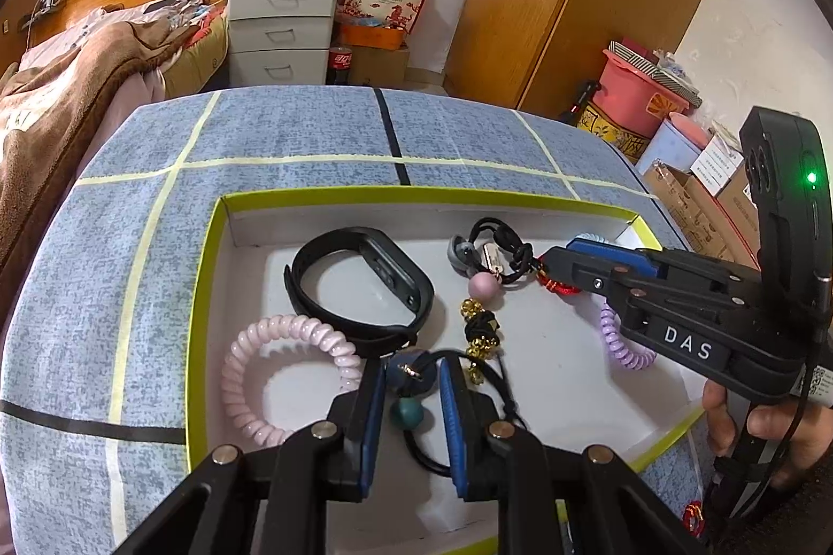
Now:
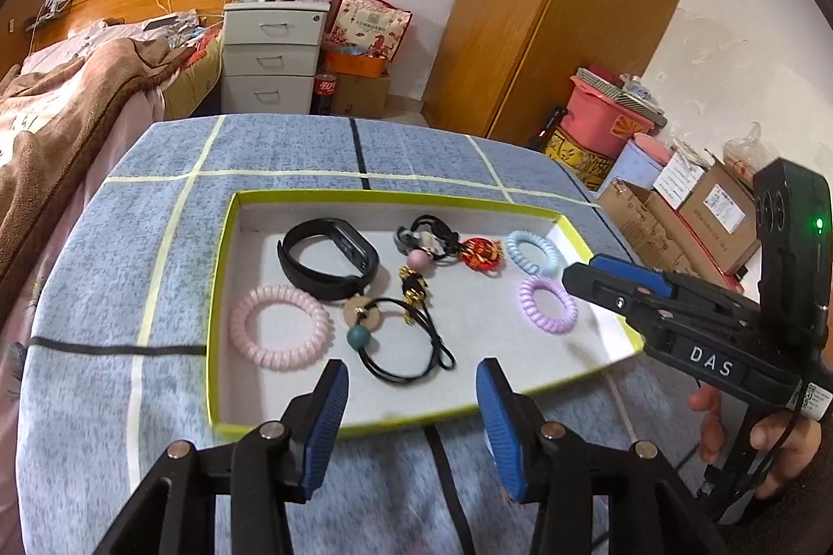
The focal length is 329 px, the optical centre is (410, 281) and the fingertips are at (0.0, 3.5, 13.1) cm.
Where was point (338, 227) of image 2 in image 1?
[371, 241]
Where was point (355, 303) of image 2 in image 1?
[402, 358]
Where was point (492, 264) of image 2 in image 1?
[570, 286]
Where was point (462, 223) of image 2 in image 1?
[531, 227]
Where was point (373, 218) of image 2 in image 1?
[416, 223]
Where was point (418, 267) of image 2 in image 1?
[485, 299]
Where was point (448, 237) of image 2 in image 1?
[518, 250]
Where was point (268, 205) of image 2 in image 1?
[270, 211]
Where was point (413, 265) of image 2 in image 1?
[479, 295]
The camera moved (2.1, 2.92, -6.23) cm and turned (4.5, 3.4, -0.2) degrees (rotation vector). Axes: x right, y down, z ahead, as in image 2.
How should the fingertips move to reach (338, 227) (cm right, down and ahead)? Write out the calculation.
Same point in image 1: (371, 241)
Lens distortion: small
Corrected for the turn = (371, 241) rotated by (-4.5, -3.4, 0.2) degrees = (351, 267)
Shift in y = 267 - 227 = 40 px
Pixels from centre = 267 - 281 = -14 px
Depth = (focal length * move down - pixels from centre * move ahead) / shift = (329 * 2.92 - (-14) * (-6.23)) / 40 = (960.68 - 87.22) / 40 = 873.46 / 40 = 21.8 cm
Right of the camera = (x - centre x) * depth / focal length = (338 - 410) * 21.8 / 329 = -4.8 cm
Down from the camera = (y - centre y) * depth / focal length = (227 - 281) * 21.8 / 329 = -3.6 cm
Offset = (right, down, depth) - fingertips = (-4.8, -3.6, 21.8) - (0.0, 3.5, 13.1) = (-4.8, -7.1, 8.7) cm
Would the fingertips close on that exact spot? no
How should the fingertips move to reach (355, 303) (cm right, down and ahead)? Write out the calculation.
Same point in image 1: (402, 358)
Lens distortion: small
Corrected for the turn = (402, 358) rotated by (-4.5, -3.4, 0.2) degrees = (382, 386)
Shift in y = 386 - 303 = 83 px
Pixels from centre = 386 - 281 = 105 px
Depth = (focal length * move down - pixels from centre * move ahead) / shift = (329 * 2.92 - 105 * (-6.23)) / 83 = (960.68 - (-654.15)) / 83 = 1614.83 / 83 = 19.5 cm
Right of the camera = (x - centre x) * depth / focal length = (355 - 410) * 19.5 / 329 = -3.3 cm
Down from the camera = (y - centre y) * depth / focal length = (303 - 281) * 19.5 / 329 = 1.3 cm
Offset = (right, down, depth) - fingertips = (-3.3, 1.3, 19.5) - (0.0, 3.5, 13.1) = (-3.3, -2.2, 6.4) cm
Would the fingertips close on that exact spot? no
